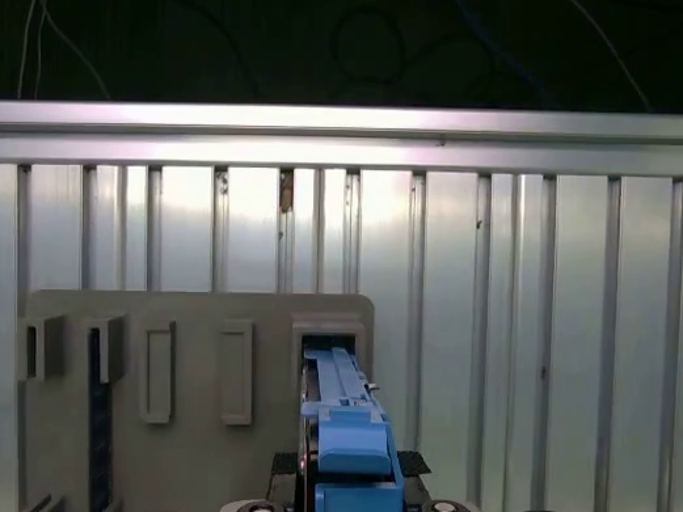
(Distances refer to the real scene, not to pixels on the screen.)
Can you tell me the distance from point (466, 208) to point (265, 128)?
130mm

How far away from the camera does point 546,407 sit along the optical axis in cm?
32.4

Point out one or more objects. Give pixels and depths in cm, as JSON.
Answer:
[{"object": "matte tray", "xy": [195, 337], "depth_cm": 30.1}, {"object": "disk", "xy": [346, 440], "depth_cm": 12.6}]

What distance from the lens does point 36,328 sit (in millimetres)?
274

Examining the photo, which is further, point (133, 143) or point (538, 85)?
point (538, 85)

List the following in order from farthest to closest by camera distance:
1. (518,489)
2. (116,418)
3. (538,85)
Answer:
(538,85)
(518,489)
(116,418)

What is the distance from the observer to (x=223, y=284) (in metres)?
0.313

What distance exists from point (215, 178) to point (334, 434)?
0.222 m

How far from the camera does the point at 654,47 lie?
1.163 meters

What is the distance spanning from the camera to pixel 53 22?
1.100 metres

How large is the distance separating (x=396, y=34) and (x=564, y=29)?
0.360m

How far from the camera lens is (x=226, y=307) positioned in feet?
0.990

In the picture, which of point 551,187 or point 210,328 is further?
point 551,187

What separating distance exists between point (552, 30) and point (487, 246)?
1020mm

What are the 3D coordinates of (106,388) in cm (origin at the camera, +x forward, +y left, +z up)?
(29.4, 13.8, -7.8)

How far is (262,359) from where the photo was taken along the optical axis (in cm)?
30.3

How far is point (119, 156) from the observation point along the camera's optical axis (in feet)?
1.012

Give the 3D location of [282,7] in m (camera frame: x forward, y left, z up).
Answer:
(1.118, 0.127, 0.530)
